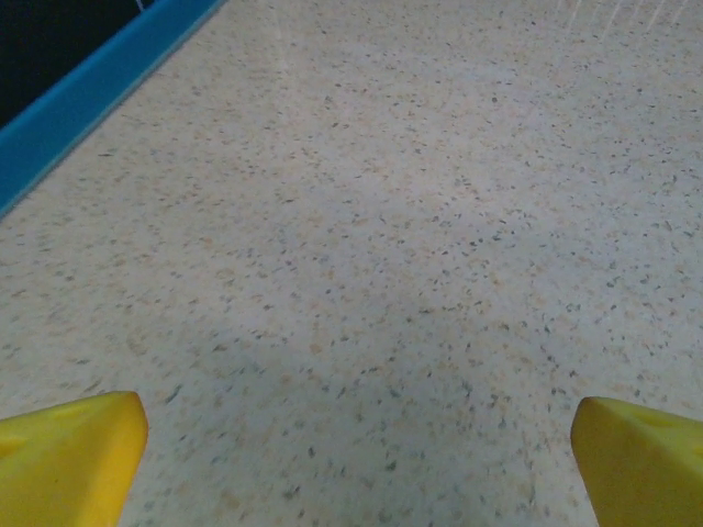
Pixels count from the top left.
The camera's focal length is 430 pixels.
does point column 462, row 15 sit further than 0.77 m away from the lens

no

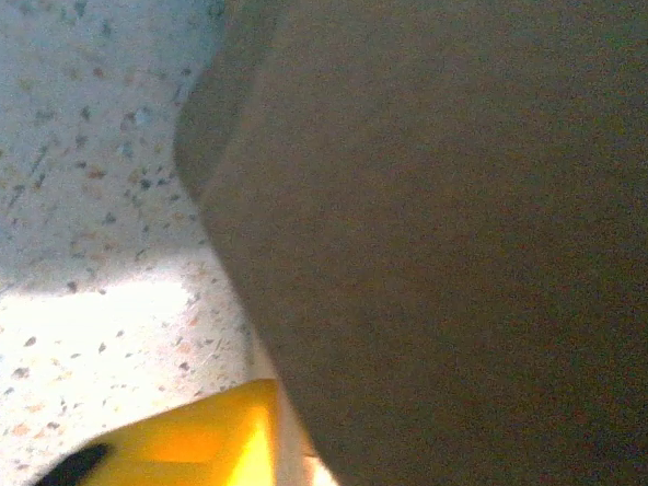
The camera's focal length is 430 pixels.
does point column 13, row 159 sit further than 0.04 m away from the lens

yes

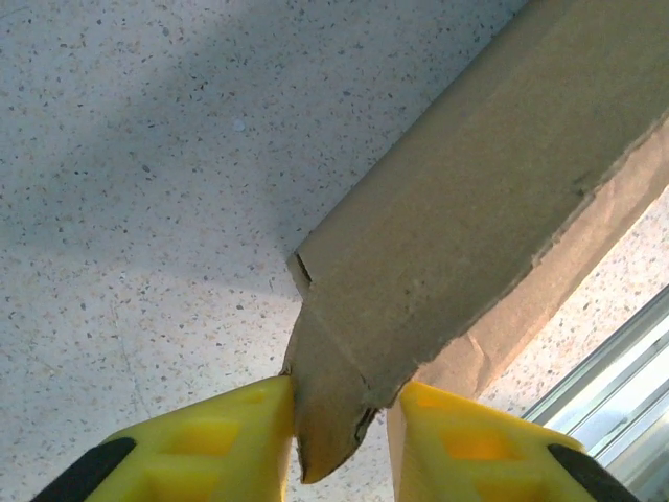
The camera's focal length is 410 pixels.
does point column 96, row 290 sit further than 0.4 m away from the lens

no

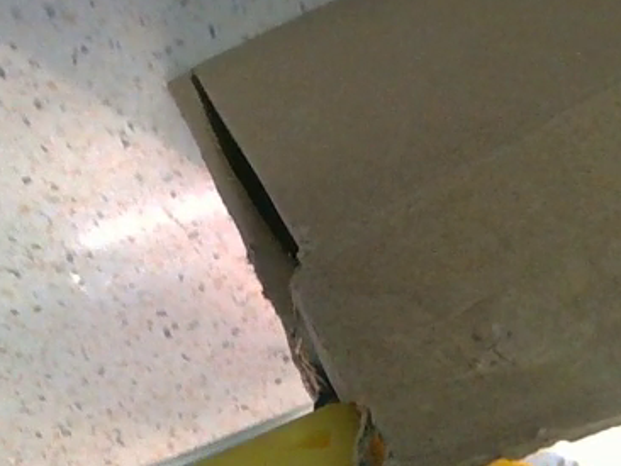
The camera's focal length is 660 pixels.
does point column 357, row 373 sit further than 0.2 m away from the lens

no

